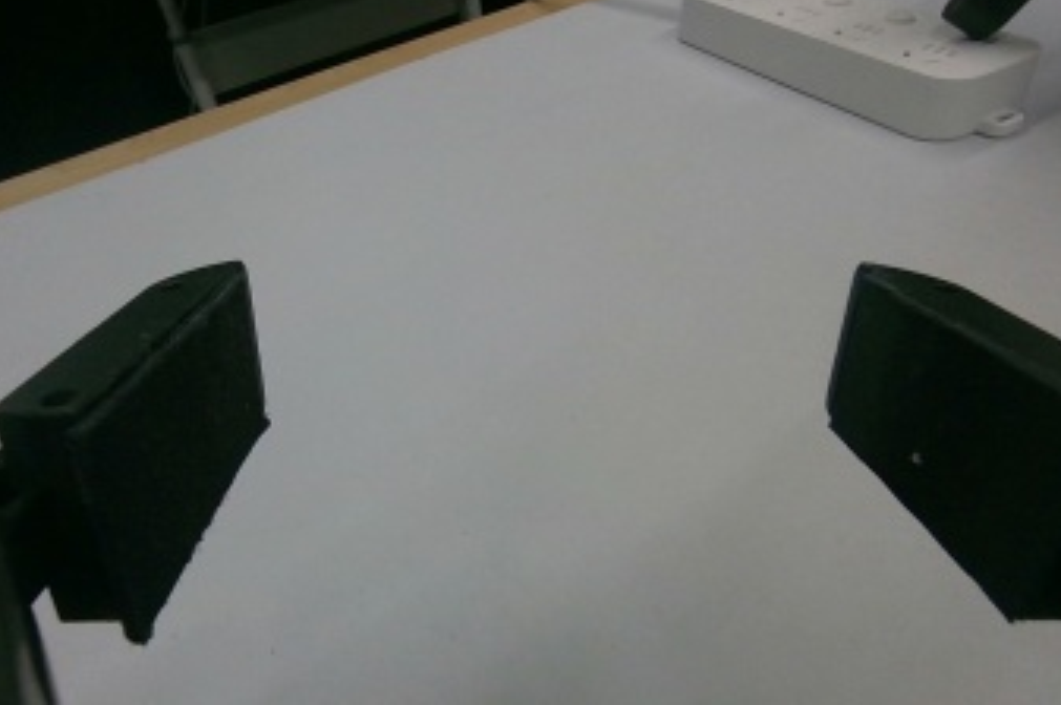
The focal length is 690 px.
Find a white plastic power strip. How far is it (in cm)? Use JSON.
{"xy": [857, 51], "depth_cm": 34.3}
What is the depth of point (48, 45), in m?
1.386
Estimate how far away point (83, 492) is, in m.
0.065
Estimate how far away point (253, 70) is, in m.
1.571
